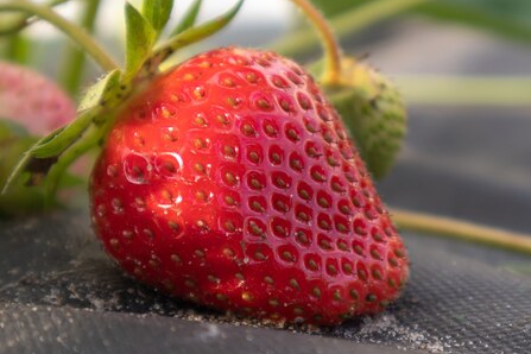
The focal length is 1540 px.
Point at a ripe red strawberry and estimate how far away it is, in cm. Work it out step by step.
Pixel: (245, 194)
Opposite edges: (119, 115), (399, 291)
Size in pixels = √((399 − 119)² + (291 − 115)²) = 331 px
Real size ≈ 4.0 cm
Distance from the camera = focal length × real size / size in pixels = 1540 × 4.0 / 331 = 18.6 cm
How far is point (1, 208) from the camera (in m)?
0.209
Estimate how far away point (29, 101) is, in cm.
21.8
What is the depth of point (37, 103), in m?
0.219
